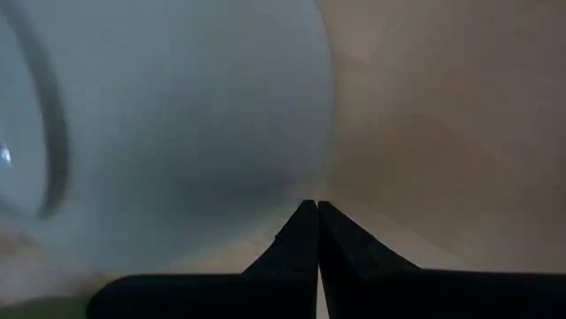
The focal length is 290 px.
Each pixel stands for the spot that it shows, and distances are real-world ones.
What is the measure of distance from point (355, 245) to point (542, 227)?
0.065 m

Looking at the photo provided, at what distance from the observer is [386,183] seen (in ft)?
0.343

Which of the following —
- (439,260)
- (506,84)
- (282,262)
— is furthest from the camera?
(439,260)

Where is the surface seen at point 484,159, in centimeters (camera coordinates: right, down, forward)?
(6.2, -0.1, 8.9)

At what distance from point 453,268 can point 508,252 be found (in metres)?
0.018

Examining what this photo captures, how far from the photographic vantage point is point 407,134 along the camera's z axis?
0.097 metres

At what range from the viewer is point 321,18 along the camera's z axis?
3.94 inches

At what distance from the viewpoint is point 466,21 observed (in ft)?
0.271

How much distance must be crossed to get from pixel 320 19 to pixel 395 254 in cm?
8.0

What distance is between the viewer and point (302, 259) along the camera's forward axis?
6.2cm

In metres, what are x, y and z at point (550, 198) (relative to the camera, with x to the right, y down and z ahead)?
(0.079, 0.011, 0.084)

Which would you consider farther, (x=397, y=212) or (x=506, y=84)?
(x=397, y=212)

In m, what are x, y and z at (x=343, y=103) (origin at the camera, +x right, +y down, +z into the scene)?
(0.021, -0.021, 0.104)

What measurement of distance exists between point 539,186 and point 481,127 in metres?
0.024

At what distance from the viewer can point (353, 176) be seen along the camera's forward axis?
10.9 cm

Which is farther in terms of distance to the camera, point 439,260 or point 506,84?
point 439,260

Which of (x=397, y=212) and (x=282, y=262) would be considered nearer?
(x=282, y=262)

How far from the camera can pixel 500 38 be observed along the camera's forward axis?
80 millimetres

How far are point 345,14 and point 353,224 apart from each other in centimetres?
6.9

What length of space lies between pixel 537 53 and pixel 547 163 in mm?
31

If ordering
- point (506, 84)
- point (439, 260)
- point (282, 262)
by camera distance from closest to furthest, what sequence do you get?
1. point (282, 262)
2. point (506, 84)
3. point (439, 260)

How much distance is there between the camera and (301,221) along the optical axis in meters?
0.083

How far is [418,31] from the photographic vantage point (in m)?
0.088
